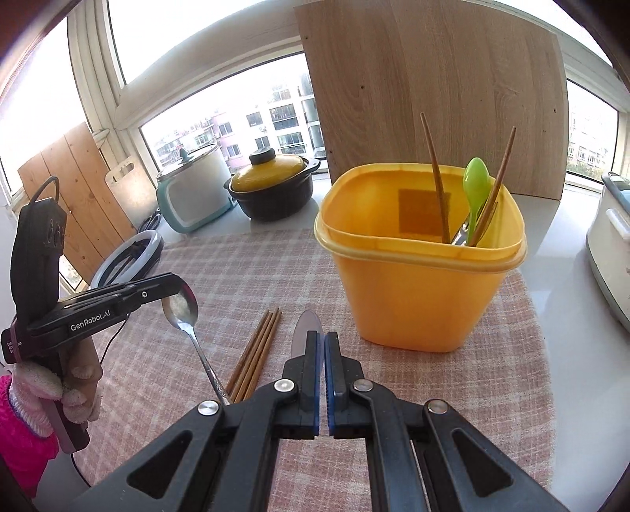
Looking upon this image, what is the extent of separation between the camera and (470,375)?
0.18 m

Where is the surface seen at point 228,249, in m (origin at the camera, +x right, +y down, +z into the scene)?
(-0.157, -0.043, 0.408)

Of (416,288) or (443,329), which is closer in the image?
(416,288)

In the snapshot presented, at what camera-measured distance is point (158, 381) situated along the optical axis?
0.25 m

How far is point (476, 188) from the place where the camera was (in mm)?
156

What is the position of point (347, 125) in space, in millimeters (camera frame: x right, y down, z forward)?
(55, -272, 382)

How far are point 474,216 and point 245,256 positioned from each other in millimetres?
327

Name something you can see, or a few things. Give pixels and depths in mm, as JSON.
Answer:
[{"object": "metal spoon", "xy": [188, 328], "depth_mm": 191}, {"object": "yellow tub", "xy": [417, 299], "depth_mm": 148}, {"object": "green spoon", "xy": [477, 184], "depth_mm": 155}]

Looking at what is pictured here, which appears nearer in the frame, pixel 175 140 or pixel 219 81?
pixel 219 81

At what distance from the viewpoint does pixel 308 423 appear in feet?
0.21

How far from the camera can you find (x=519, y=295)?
8.46 inches

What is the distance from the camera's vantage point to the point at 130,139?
0.51m

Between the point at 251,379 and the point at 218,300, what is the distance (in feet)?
0.46

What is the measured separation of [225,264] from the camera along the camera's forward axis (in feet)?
1.25

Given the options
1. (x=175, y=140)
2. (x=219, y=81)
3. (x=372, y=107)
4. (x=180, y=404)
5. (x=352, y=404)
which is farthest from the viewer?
(x=175, y=140)

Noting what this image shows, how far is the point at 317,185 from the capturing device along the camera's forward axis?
0.51 meters

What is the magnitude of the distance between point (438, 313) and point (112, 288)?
29.2 cm

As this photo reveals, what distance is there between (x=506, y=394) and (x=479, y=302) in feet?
0.39
